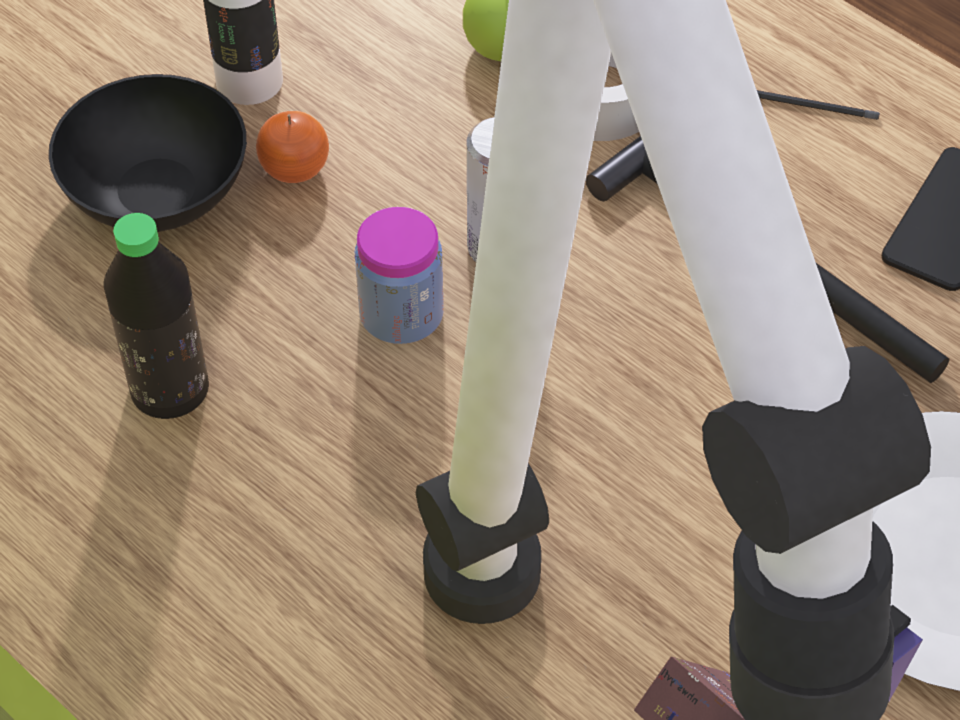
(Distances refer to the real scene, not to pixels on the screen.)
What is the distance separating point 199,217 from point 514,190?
0.673 m

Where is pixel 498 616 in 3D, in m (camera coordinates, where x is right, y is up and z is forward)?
(0.013, -0.185, 1.403)

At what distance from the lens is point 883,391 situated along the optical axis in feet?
2.635

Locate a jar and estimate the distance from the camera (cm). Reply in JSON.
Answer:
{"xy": [399, 275], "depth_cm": 149.2}

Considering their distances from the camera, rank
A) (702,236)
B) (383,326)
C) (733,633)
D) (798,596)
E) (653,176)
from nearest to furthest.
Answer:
(702,236)
(798,596)
(733,633)
(383,326)
(653,176)

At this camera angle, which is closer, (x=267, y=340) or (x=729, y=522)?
(x=729, y=522)

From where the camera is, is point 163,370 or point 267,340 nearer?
point 163,370

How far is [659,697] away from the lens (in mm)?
1029

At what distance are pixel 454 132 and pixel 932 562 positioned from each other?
564mm

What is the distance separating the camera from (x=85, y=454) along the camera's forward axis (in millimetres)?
1501

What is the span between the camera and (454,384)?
154.1 cm

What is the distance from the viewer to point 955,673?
137.2 centimetres

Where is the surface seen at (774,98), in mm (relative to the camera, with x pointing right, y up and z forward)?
(260, 231, 1721)

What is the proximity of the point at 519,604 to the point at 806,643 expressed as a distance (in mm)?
556

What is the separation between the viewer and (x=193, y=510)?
1471 millimetres

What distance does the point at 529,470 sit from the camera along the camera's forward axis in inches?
52.85

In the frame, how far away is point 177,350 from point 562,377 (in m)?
0.305

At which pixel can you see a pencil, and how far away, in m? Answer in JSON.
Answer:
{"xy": [818, 105], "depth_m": 1.714}

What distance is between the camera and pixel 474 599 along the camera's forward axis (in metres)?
1.386
